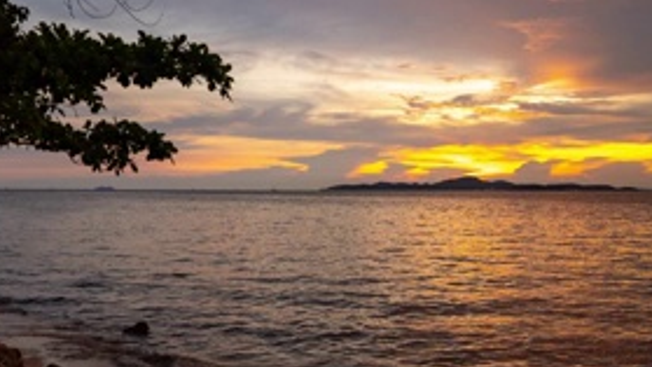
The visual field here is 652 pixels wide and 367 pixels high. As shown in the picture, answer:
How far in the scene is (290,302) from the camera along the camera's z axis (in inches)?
1212

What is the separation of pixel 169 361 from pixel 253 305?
10.4m

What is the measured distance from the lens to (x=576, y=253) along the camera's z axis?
5608 cm

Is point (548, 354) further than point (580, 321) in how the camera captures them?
No

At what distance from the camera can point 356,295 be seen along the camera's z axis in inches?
1309

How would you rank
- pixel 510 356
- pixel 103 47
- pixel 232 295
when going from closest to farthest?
pixel 103 47 → pixel 510 356 → pixel 232 295

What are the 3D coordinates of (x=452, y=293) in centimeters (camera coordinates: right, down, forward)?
(658, 580, 3419)

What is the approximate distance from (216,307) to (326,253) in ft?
93.6

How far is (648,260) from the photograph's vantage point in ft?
163

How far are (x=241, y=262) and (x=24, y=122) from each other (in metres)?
39.1

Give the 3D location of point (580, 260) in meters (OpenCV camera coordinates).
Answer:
(19.42, 5.93, 50.14)

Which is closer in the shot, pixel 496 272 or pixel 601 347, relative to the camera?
pixel 601 347

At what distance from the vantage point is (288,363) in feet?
64.4

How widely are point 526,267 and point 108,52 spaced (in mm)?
41587

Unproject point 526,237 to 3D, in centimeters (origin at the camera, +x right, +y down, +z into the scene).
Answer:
(2386, 645, 7797)

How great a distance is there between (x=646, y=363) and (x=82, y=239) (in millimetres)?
62619

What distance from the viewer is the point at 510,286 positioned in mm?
36924

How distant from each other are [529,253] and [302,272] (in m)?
23.9

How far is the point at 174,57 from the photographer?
31.7 feet

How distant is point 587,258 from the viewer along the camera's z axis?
5177cm

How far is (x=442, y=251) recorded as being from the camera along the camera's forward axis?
6105cm

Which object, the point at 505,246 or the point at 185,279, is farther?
the point at 505,246

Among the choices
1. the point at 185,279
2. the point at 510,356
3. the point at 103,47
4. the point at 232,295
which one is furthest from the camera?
the point at 185,279
